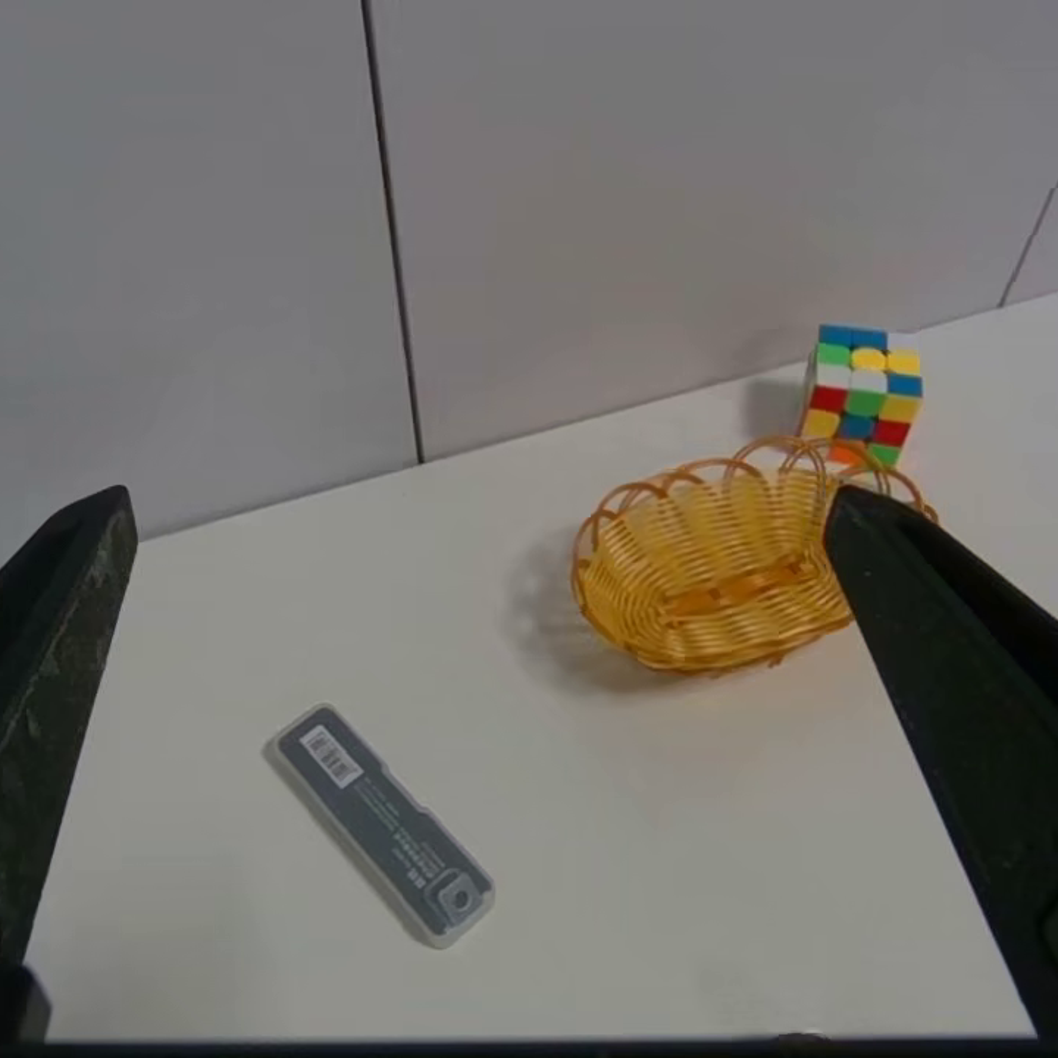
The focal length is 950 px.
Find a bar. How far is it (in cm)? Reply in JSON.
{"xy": [376, 823], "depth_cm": 42.4}
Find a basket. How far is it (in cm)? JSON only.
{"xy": [711, 565], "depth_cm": 47.6}
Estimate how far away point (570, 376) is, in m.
0.569
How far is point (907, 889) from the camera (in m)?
0.397
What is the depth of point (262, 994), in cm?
39.9
